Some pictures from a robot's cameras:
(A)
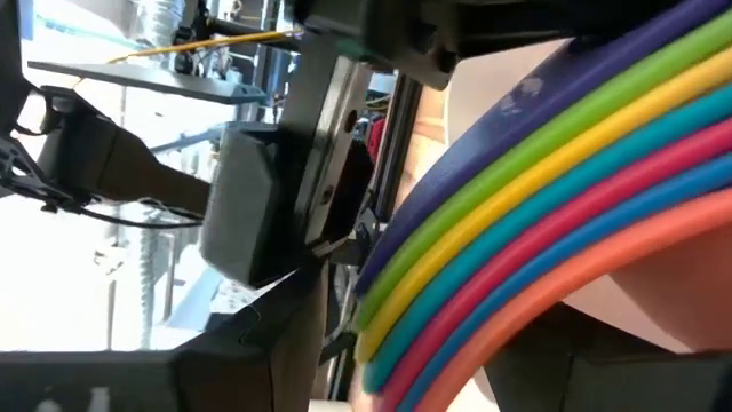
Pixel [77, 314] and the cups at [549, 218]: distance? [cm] 445.3
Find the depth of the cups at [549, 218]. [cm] 6.4
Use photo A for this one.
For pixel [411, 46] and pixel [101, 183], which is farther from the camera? pixel [101, 183]
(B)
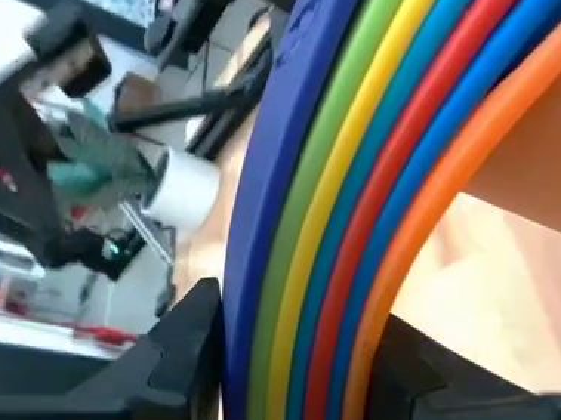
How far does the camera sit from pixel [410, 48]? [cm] 5.9
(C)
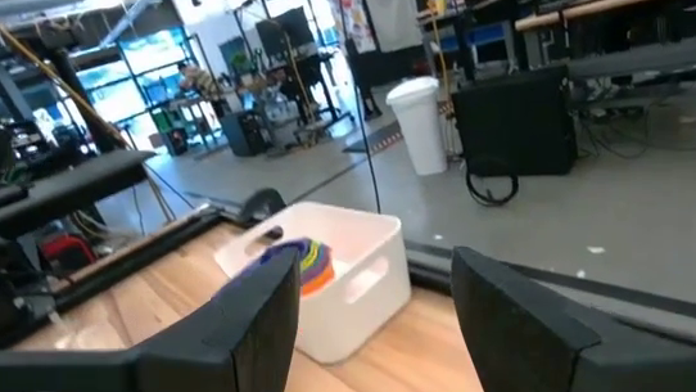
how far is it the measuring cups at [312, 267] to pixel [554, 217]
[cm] 191.7
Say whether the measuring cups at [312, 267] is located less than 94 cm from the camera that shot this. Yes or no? yes
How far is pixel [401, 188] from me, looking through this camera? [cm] 289.9
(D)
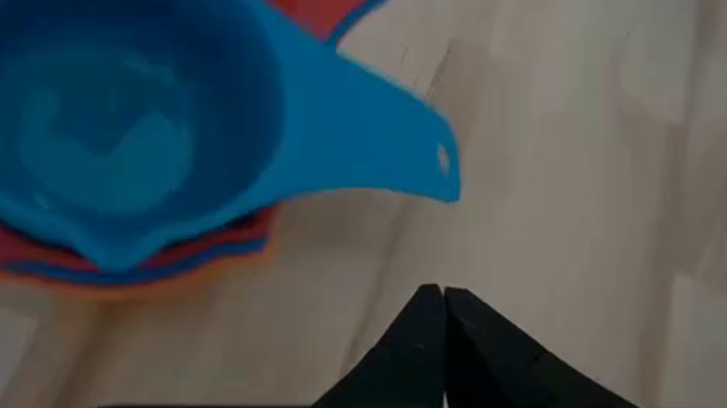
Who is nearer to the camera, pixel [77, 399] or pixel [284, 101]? pixel [284, 101]
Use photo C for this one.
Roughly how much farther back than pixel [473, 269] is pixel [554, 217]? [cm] 193.3
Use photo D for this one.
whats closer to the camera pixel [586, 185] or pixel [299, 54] pixel [299, 54]
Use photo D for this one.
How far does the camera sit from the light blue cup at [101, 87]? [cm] 12.9
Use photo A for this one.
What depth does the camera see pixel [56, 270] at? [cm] 324.2
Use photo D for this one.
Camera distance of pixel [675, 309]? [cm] 22.4
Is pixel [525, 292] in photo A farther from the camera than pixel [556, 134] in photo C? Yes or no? no
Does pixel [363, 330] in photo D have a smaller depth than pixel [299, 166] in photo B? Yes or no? no
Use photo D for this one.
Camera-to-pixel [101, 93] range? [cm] 12.9
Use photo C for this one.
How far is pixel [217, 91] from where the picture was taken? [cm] 483.3
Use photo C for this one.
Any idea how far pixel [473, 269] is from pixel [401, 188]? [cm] 282.8
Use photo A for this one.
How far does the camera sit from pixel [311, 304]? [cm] 8.5
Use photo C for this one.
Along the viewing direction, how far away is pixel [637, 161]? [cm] 227.3
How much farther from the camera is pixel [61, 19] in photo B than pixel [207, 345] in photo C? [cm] 19.0
